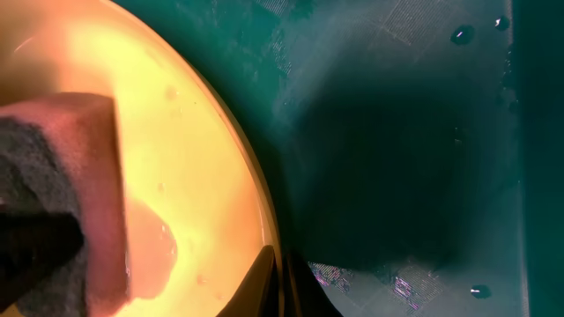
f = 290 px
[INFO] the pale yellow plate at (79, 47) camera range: 111 mm.
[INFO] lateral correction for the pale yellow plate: Left.
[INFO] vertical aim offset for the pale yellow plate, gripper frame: Up: 64 mm.
